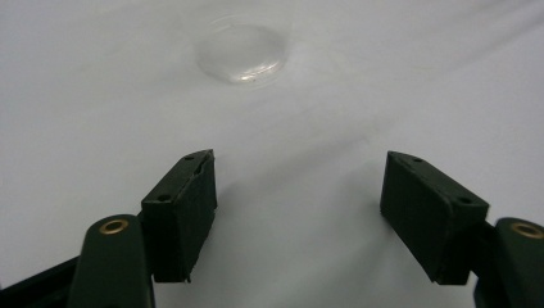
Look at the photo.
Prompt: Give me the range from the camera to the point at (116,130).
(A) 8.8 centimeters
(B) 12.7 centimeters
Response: B

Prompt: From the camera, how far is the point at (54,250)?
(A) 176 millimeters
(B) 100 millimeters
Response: B

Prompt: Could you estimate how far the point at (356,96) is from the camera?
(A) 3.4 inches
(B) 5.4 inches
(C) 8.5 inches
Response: B

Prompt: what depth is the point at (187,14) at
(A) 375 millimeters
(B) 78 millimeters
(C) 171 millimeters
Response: C

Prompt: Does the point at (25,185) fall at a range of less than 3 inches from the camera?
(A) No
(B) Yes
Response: A

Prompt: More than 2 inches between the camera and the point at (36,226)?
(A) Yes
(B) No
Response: A

